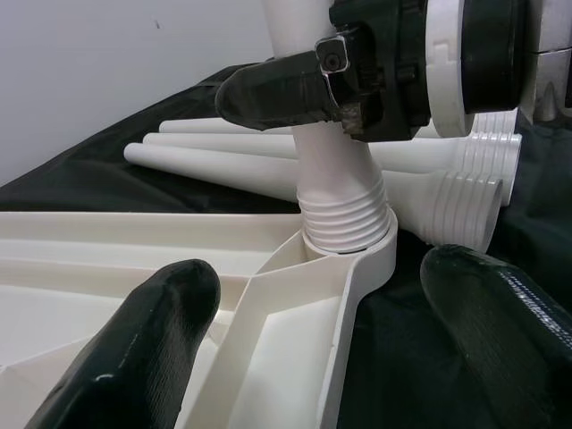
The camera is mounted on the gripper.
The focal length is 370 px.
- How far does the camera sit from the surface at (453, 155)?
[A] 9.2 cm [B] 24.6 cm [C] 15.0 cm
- B
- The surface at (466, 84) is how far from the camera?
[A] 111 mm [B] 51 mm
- A
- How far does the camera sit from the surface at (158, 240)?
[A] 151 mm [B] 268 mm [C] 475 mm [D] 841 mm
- B
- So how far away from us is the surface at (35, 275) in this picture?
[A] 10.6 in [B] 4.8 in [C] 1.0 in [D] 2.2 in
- A
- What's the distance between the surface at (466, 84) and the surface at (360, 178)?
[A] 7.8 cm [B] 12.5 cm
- A
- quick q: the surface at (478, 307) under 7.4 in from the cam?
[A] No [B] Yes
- B
